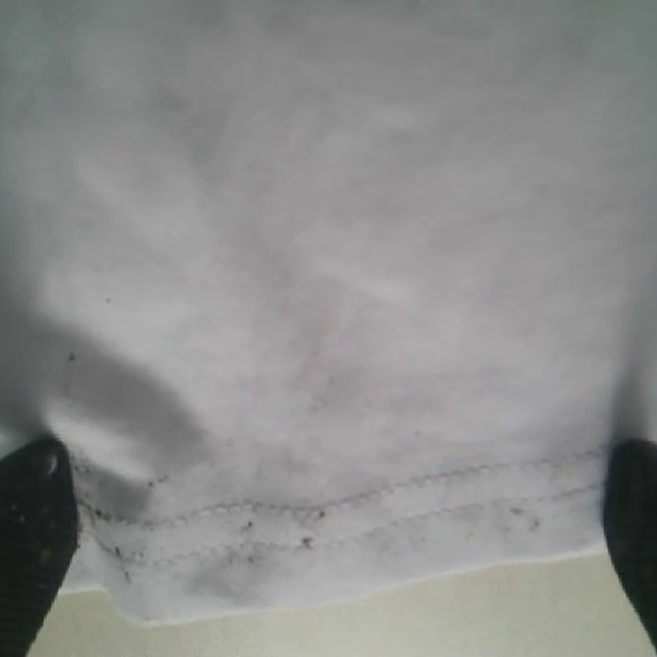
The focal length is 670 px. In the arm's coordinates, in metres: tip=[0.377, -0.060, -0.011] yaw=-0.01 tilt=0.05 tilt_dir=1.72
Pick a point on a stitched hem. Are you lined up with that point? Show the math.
Stitched hem: at (341, 526)
Where the gripper would land: (347, 479)
Error right in the picture ≈ -0.001 m
Error up in the picture ≈ -0.008 m
Picture right, in the arm's axes = (cos(yaw), sin(yaw)) = (cos(-0.01), sin(-0.01)) = (1.000, -0.010)
Picture up, in the arm's axes = (-sin(yaw), cos(yaw)) = (0.010, 1.000)
Move = error right * picture right + error up * picture up = -0.001 * (1.000, -0.010) + (-0.008) * (0.010, 1.000) = (-0.001, -0.008) m
Goal = tip + move = (0.377, -0.060) + (-0.001, -0.008) = (0.376, -0.068) m
Distance to move = sqrt((-0.001)^2 + (-0.008)^2) = 0.008 m
Lined up (within 0.02 m)? 0.008 < 0.02, so yes
